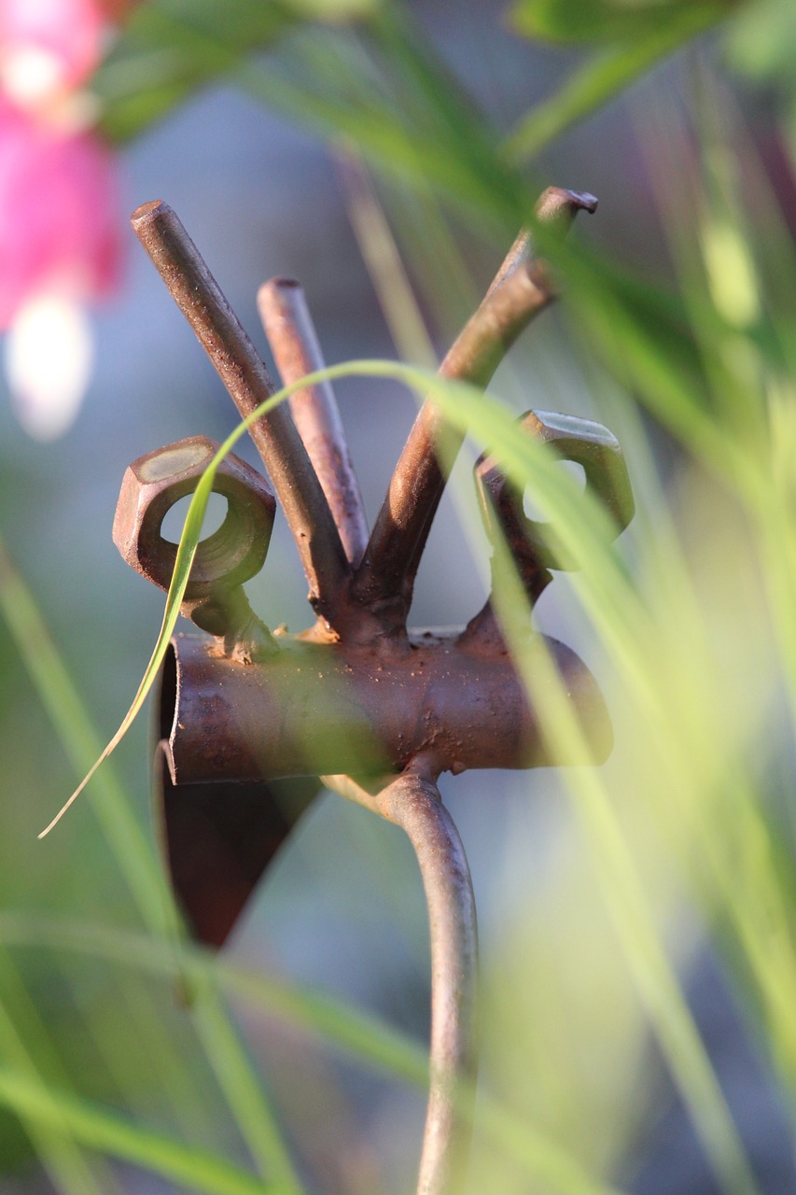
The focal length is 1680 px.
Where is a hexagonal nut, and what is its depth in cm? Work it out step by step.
Location: (174, 485)
Edge pixels: (119, 493), (269, 541)
Size in pixels = √((269 - 119)² + (541 - 493)²) = 157 px
Physical size ≈ 1.9 cm
Distance = focal length × physical size / size in pixels = 1680 × 1.9 / 157 = 20.3 cm
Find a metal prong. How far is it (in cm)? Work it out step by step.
Location: (426, 428)
Edge pixels: (366, 604), (560, 188)
Size in pixels = √((560 - 366)² + (604 - 188)²) = 459 px
Physical size ≈ 5.6 cm
Distance = focal length × physical size / size in pixels = 1680 × 5.6 / 459 = 20.5 cm
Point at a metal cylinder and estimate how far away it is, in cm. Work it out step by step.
Location: (361, 709)
Edge pixels: (160, 713), (605, 707)
Size in pixels = √((605 - 160)² + (713 - 707)²) = 445 px
Physical size ≈ 5.7 cm
Distance = focal length × physical size / size in pixels = 1680 × 5.7 / 445 = 21.5 cm
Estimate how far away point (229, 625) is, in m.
0.215
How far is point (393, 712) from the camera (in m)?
0.217
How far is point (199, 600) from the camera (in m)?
0.211
